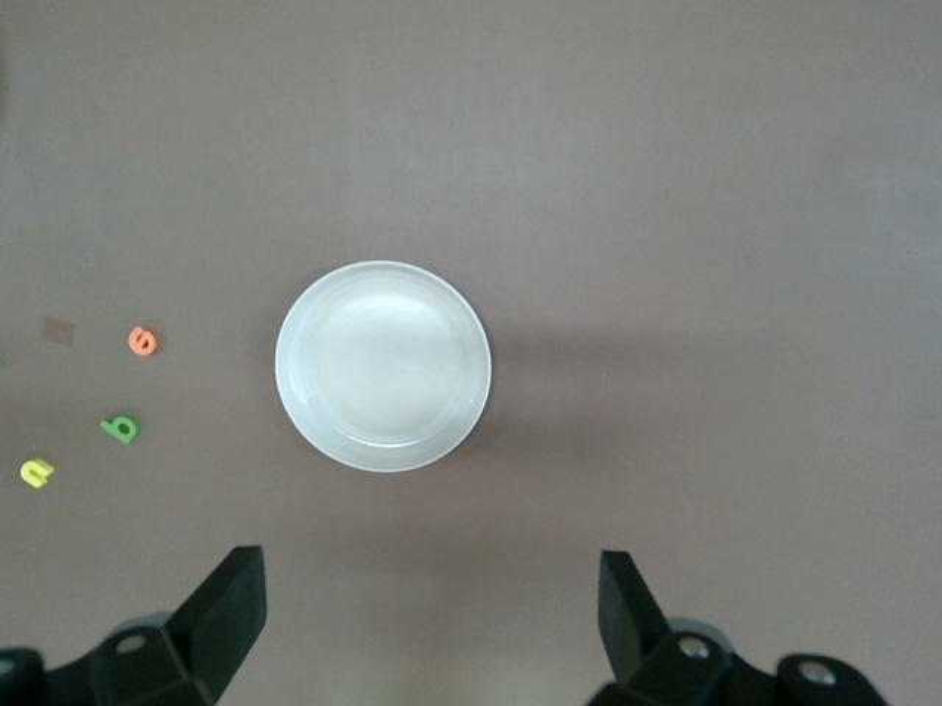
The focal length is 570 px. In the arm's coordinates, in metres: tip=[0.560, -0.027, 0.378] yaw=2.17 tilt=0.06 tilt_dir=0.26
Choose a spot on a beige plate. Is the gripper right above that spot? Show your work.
Beige plate: at (384, 366)
Going straight down, the gripper lands at: (467, 349)
Error right in the picture ≈ -0.079 m
Error up in the picture ≈ -0.018 m
Picture right, in the arm's axes = (cos(yaw), sin(yaw)) = (cos(2.17), sin(2.17)) = (-0.564, 0.826)
Picture up, in the arm's axes = (-sin(yaw), cos(yaw)) = (-0.826, -0.564)
Move = error right × picture right + error up × picture up = -0.079 × (-0.564, 0.826) + (-0.018) × (-0.826, -0.564) = (0.059, -0.055) m
New position = tip + move = (0.560, -0.027) + (0.059, -0.055) = (0.619, -0.082) m
Length of the move = √(0.059² + (-0.055)²) = 0.081 m
Lined up (within 0.02 m)? 0.081 ≥ 0.02, so no
